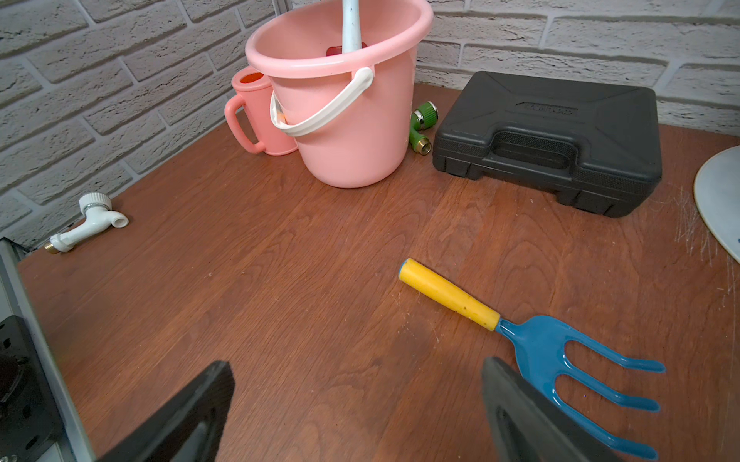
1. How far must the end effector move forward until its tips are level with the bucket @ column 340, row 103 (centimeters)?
22.7 centimeters along the approach axis.
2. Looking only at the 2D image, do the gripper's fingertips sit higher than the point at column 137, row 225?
No.
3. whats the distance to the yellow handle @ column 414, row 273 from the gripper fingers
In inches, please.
Approximately 7.4 inches.
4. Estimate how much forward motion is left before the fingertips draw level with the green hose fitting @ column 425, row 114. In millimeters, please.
That'd be 409 millimeters.
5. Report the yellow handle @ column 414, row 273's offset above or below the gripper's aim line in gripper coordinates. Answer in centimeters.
You'd move 7.5 centimeters down.
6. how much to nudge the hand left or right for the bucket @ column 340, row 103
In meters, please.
Best guess: 0.022 meters to the left.
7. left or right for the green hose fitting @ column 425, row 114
That's right.
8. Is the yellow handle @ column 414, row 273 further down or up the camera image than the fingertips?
The yellow handle @ column 414, row 273 is further up in the camera image.
